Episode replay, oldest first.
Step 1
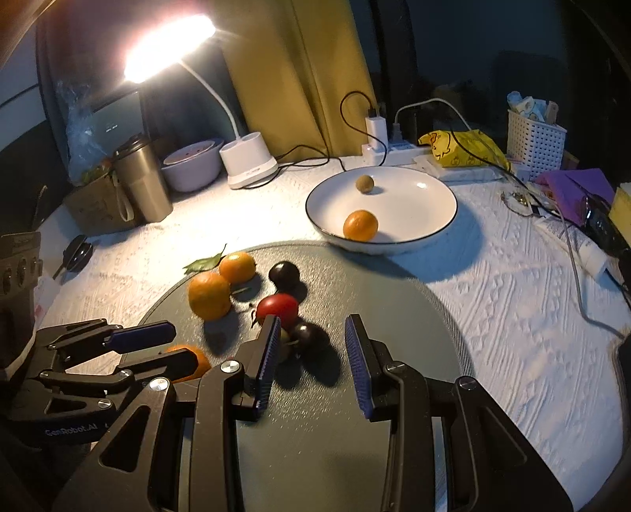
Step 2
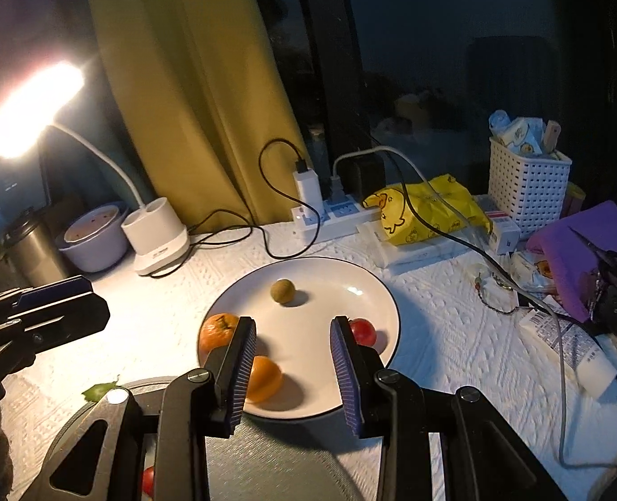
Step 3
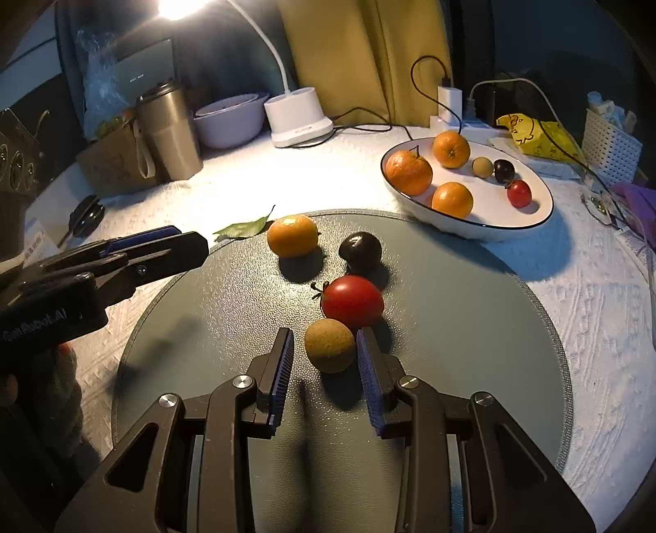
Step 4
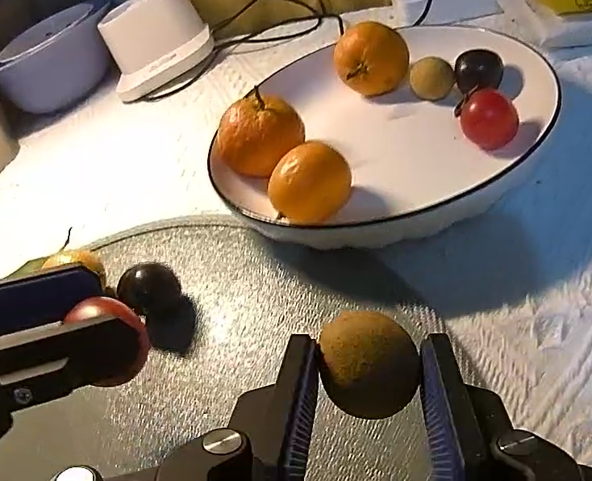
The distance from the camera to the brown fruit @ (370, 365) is 11.2 centimeters.
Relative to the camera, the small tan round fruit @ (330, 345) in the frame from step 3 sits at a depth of 11.3 centimeters.
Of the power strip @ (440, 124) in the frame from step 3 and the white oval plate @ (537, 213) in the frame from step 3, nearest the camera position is the white oval plate.
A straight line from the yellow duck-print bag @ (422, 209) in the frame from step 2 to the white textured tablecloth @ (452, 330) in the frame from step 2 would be 13.0 centimeters long.
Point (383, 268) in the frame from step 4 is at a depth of 19.5 centimeters.
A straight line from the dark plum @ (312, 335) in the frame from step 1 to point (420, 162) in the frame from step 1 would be 34.2 centimeters long.
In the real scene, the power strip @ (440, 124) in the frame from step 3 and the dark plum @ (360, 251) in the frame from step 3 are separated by 30.9 centimeters, point to point.
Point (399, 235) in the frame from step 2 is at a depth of 29.0 centimeters.
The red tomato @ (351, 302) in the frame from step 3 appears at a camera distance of 12.8 centimeters.
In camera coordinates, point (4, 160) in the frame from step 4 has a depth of 43.1 centimeters.
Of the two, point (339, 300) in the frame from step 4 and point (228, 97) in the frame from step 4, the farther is point (228, 97) in the frame from step 4.
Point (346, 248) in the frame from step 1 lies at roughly 23.2 centimeters from the camera.
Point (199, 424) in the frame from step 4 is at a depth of 17.1 centimeters.
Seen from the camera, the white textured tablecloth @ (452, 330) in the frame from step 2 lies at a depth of 22.1 centimeters.
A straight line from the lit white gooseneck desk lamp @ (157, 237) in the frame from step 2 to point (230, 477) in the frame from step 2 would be 36.4 centimeters long.
